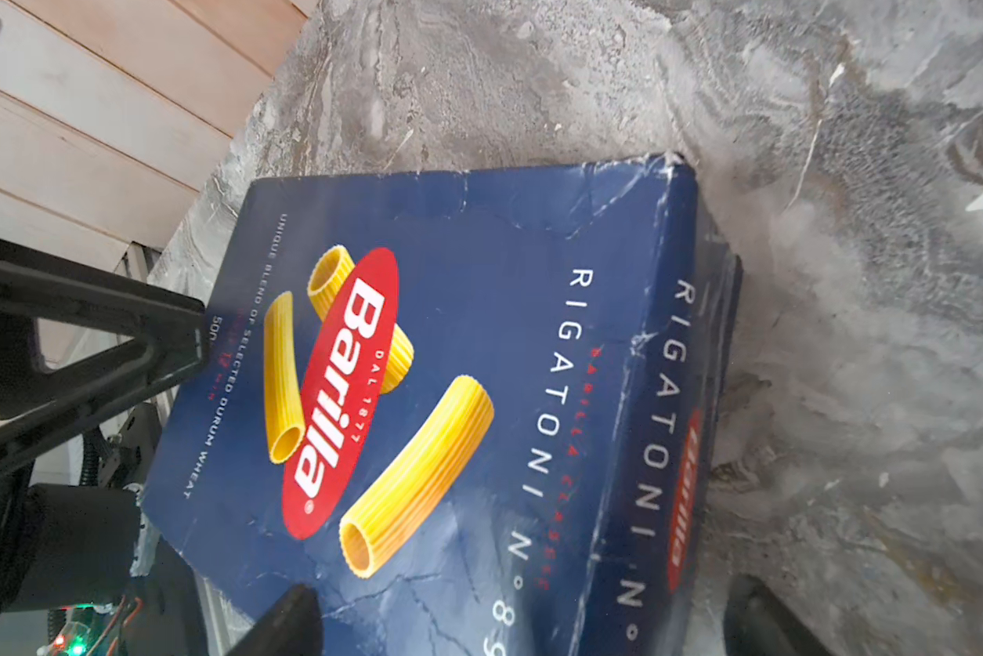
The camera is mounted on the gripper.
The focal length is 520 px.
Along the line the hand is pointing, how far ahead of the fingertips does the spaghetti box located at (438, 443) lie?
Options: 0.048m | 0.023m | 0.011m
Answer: 0.048m
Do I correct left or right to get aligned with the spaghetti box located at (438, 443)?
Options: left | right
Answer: left
